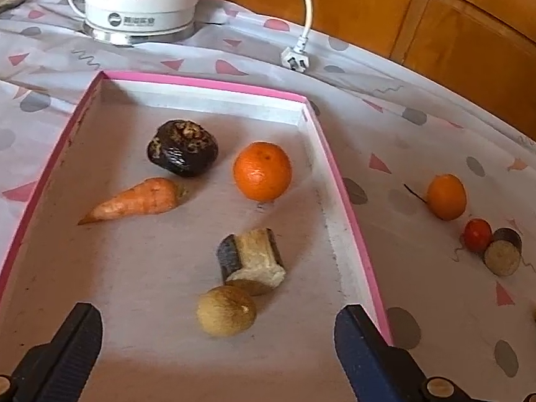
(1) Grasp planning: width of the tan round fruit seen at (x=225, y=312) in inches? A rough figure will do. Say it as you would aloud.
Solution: one inch
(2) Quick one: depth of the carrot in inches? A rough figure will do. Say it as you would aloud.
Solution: nine inches
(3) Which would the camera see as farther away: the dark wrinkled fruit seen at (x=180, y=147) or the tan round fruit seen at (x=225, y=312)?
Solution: the dark wrinkled fruit
